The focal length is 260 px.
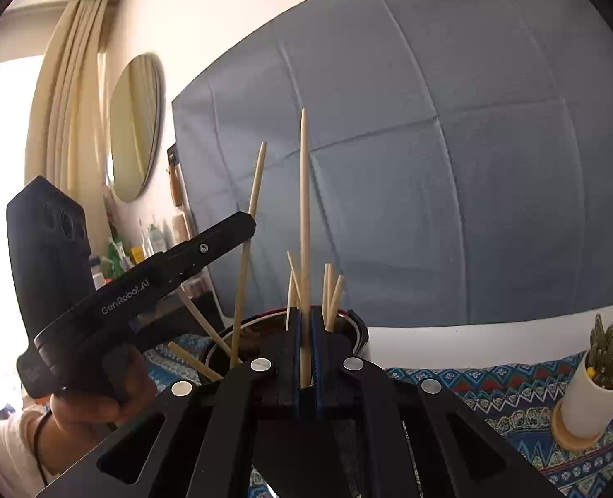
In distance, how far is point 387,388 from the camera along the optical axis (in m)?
0.067

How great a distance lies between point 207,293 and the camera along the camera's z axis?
64.9cm

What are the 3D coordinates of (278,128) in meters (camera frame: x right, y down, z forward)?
(-0.048, -0.212, 0.411)

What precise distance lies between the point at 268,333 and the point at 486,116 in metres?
0.363

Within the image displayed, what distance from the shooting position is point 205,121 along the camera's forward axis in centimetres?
50.4

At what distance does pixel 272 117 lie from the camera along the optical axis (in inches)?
16.22

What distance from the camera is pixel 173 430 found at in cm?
4.7

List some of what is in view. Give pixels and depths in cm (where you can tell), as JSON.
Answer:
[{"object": "patterned cloth", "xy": [487, 394], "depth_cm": 20.0}, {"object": "holder", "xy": [354, 328], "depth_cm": 15.2}, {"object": "potted cactus", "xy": [609, 349]}]

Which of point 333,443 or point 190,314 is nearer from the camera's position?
point 333,443

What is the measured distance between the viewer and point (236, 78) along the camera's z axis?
1.404 ft

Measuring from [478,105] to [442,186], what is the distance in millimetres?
131

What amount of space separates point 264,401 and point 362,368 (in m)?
0.034

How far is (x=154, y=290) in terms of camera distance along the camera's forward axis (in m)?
0.102

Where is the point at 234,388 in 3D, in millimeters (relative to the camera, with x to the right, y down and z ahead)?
(-22, 43, 67)

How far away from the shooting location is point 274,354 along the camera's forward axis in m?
0.089

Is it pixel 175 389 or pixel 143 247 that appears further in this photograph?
pixel 143 247

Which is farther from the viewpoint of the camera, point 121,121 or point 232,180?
point 121,121
